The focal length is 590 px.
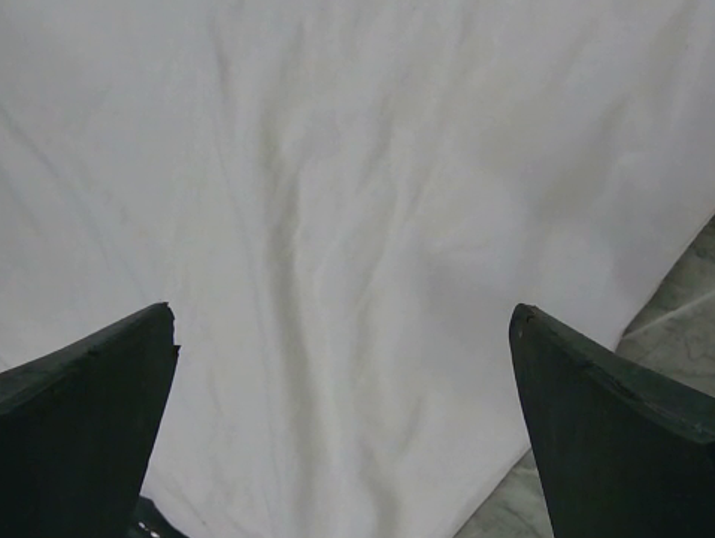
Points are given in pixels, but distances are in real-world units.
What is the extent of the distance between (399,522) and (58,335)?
0.790ft

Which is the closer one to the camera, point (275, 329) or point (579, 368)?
point (579, 368)

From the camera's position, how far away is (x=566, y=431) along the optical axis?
0.110m

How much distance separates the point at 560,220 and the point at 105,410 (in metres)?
0.180

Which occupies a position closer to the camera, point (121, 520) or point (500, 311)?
point (121, 520)

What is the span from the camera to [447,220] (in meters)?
0.250

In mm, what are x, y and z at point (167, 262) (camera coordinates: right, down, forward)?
(-103, -4, 319)

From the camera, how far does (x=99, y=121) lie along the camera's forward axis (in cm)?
30.8

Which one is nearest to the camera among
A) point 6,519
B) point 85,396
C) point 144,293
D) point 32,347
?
point 6,519

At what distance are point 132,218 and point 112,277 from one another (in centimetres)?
4.2

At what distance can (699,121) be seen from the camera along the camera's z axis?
0.627ft

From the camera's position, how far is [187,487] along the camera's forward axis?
1.205ft

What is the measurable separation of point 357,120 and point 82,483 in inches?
7.29

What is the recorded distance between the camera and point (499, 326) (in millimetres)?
255

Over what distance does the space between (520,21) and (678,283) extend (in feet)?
0.381

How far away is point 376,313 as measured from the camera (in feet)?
0.911

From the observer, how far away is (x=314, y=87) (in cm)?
25.4

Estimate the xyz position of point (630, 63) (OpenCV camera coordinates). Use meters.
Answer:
(0.096, -0.072, 0.202)

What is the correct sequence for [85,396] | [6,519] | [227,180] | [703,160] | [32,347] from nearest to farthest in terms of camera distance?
[6,519] < [85,396] < [703,160] < [227,180] < [32,347]

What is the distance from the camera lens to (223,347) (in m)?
0.321

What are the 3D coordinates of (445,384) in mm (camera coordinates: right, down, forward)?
(41, 54, 276)

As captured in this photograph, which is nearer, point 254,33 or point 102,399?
point 102,399

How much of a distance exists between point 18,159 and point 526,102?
291 millimetres
